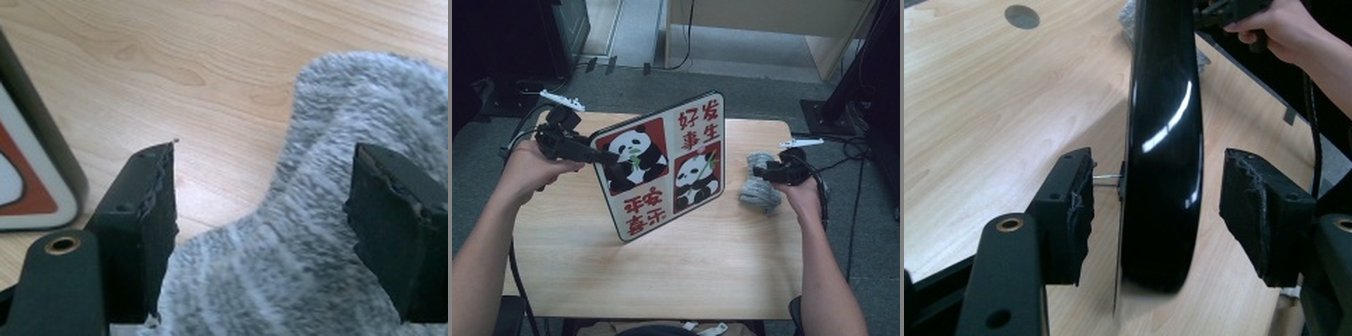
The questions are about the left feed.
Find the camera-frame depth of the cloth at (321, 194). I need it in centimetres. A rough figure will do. 11 cm
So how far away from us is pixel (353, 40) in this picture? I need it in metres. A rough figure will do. 0.22 m
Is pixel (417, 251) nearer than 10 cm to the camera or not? Yes
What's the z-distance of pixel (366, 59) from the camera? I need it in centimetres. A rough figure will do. 13 cm
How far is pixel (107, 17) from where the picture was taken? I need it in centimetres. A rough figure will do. 26 cm
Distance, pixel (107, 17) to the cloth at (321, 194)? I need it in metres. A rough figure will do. 0.22 m
